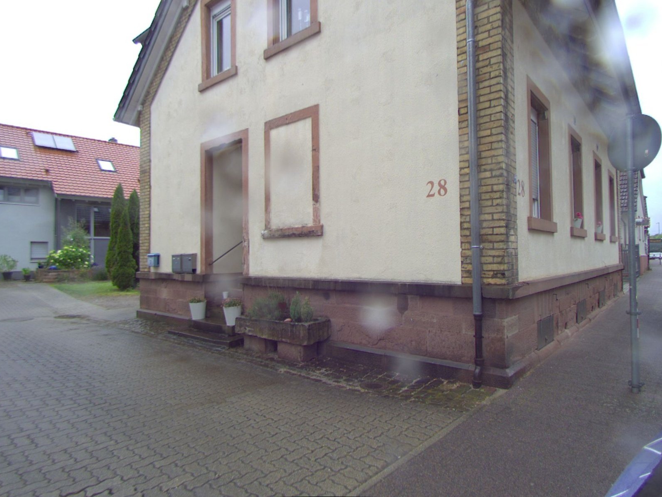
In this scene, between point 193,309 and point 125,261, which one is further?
point 125,261

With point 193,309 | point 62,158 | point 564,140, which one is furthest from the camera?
point 62,158

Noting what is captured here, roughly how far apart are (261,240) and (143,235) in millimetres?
4567

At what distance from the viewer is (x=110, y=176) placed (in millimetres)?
27838

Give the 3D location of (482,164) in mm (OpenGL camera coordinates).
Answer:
(1787, 957, -4851)

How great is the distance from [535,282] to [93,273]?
72.8ft

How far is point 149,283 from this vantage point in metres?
10.3

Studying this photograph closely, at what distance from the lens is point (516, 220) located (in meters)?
4.92

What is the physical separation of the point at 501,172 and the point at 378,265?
201 centimetres

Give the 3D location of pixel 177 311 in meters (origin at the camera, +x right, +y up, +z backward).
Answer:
(-3.53, -1.40, -9.42)

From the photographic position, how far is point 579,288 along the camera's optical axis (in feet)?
24.9

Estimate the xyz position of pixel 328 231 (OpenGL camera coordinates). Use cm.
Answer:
(-4, 25, -649)

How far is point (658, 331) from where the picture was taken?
7428 mm

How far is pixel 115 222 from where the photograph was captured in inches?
680

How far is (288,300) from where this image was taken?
685cm

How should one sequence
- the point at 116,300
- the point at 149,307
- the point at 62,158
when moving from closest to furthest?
the point at 149,307, the point at 116,300, the point at 62,158

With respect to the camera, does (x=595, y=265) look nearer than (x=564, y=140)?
No

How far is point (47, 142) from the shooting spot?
27.8 meters

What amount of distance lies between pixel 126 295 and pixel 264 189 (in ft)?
35.6

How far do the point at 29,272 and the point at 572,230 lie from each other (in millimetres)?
28070

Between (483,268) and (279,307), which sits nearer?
(483,268)

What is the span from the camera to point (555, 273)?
649 cm

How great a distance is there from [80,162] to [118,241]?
14.4 meters
